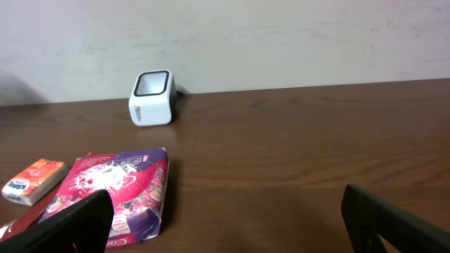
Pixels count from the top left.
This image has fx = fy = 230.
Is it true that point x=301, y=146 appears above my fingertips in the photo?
yes
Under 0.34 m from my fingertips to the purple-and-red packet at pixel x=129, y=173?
yes
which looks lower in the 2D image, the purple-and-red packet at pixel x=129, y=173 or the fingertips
the fingertips
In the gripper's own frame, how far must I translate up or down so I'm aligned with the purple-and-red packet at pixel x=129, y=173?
0.096 m down
